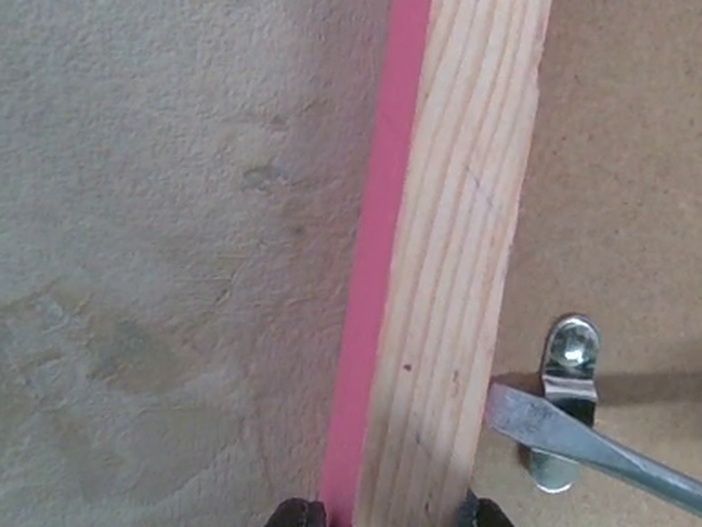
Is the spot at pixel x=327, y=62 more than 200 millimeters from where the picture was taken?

No.

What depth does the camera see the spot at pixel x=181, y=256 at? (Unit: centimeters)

~9.4 centimeters.

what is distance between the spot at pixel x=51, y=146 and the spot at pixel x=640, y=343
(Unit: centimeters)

~8.1 centimeters.

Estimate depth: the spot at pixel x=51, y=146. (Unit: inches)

~3.5 inches.

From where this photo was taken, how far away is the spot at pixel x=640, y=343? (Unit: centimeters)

~9.6 centimeters.

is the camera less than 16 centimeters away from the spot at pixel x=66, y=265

Yes.

